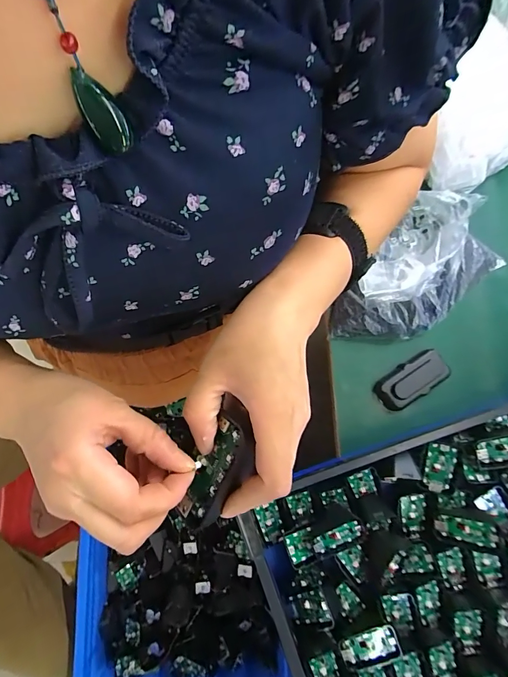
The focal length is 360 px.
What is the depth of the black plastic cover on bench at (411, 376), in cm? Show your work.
Endpoints: (381, 403), (442, 358)
Actual span: about 11.1 cm
Span in pixels = sqrt((442 - 381)^2 + (403 - 358)^2) = 76 px
Distance from the camera = focal length * actual span / span in pixels = 360 * 11.1 / 76 = 52.6 cm
